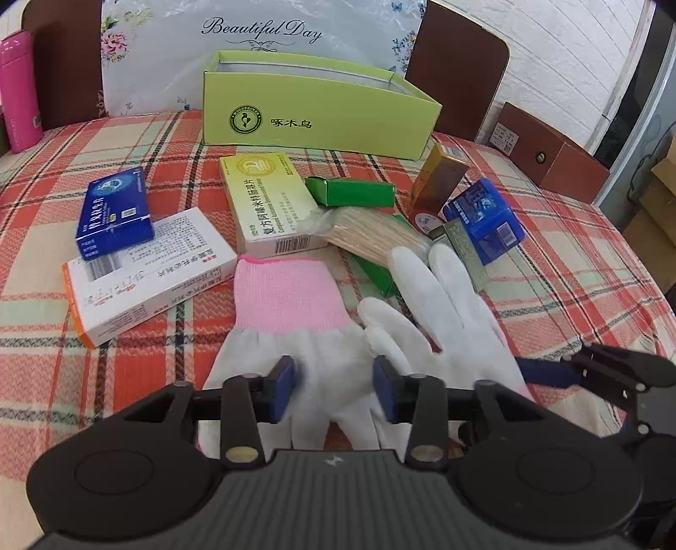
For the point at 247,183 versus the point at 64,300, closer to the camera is the point at 64,300.
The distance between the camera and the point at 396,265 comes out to 7.6 in.
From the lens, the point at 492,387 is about 3.6 in away.
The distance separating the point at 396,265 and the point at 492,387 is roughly 4.4 in.
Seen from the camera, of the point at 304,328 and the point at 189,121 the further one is the point at 189,121.
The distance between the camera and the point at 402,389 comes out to 3.8 in.
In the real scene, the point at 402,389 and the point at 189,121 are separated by 16.0 in, point to point.
